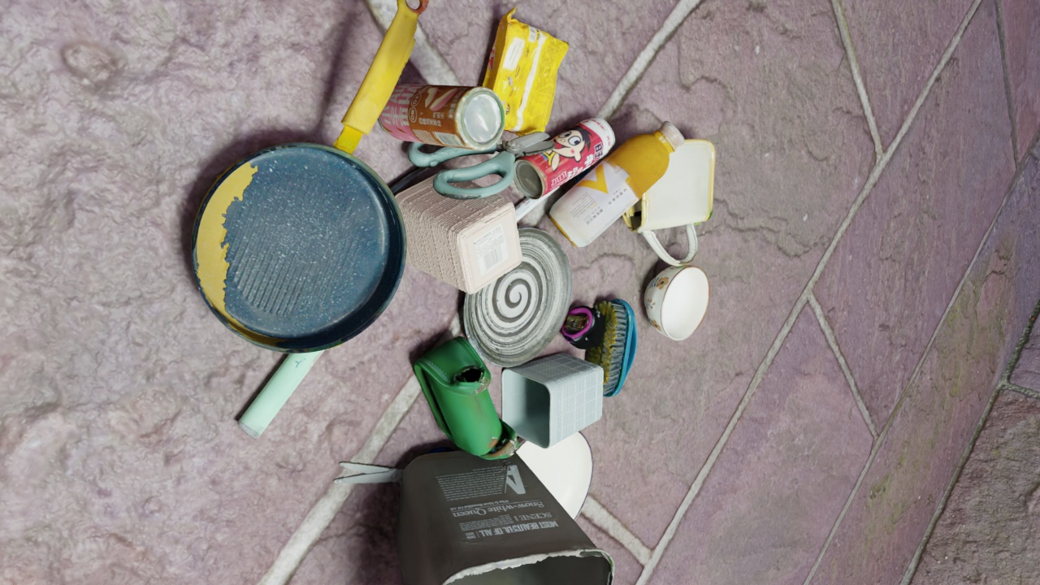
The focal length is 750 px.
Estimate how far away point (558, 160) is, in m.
0.888
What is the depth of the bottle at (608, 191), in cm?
93.4
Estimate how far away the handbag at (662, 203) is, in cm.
104.9
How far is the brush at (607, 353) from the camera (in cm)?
106.1
